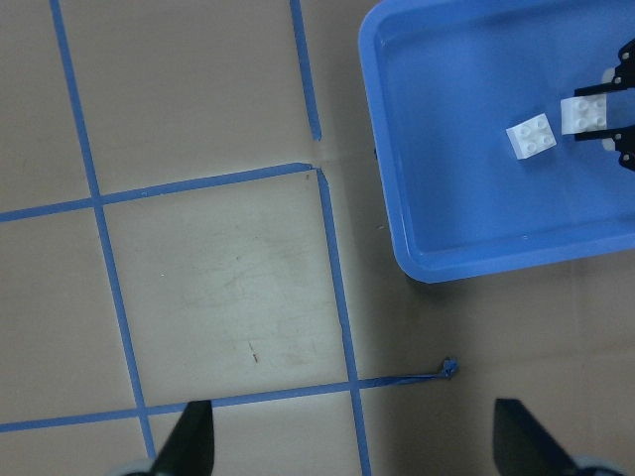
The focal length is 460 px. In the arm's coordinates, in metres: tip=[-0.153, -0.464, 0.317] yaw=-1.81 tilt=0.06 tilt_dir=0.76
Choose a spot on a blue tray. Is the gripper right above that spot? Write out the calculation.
Blue tray: at (457, 71)
Where the gripper would land: (350, 269)
Gap right in the picture ~ 0.107 m
Gap up in the picture ~ 0.194 m
Picture right, in the arm's axes = (cos(yaw), sin(yaw)) = (cos(-1.81), sin(-1.81)) = (-0.237, -0.972)
Picture up, in the arm's axes = (-sin(yaw), cos(yaw)) = (0.972, -0.237)
Move = gap right * picture right + gap up * picture up = 0.107 * (-0.237, -0.972) + 0.194 * (0.972, -0.237) = (0.163, -0.150) m
Goal = tip + move = (-0.153, -0.464) + (0.163, -0.150) = (0.010, -0.614) m
Distance to move = sqrt(0.163**2 + (-0.150)**2) = 0.222 m
Lined up (within 0.02 m)? 0.222 >= 0.02, so no
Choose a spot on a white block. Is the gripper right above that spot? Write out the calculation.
White block: at (532, 138)
Where the gripper would land: (350, 269)
Gap right in the picture ~ 0.173 m
Gap up in the picture ~ 0.127 m
Picture right, in the arm's axes = (cos(yaw), sin(yaw)) = (cos(-1.81), sin(-1.81)) = (-0.237, -0.972)
Picture up, in the arm's axes = (-sin(yaw), cos(yaw)) = (0.972, -0.237)
Move = gap right * picture right + gap up * picture up = 0.173 * (-0.237, -0.972) + 0.127 * (0.972, -0.237) = (0.082, -0.198) m
Goal = tip + move = (-0.153, -0.464) + (0.082, -0.198) = (-0.071, -0.662) m
Distance to move = sqrt(0.082**2 + (-0.198)**2) = 0.214 m
Lined up (within 0.02 m)? 0.214 >= 0.02, so no
